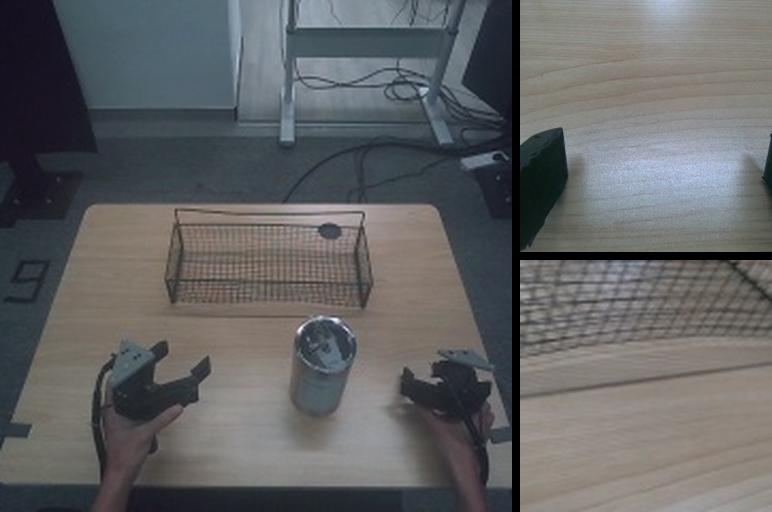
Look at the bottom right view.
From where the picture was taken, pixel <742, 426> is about 32.3 cm away.
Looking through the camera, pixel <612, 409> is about 30.4 cm away.
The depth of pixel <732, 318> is 43.1 cm.
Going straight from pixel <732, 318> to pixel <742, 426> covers 13.5 cm.
